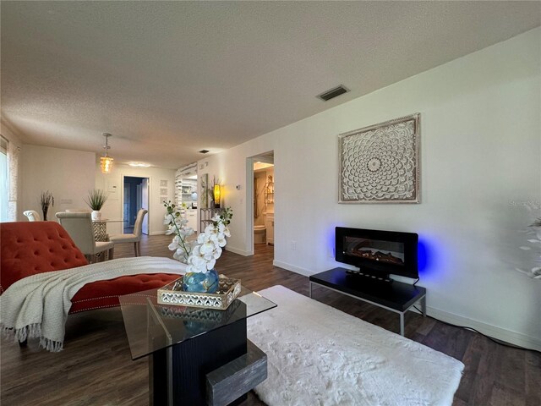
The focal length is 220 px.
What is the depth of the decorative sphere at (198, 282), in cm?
123.7
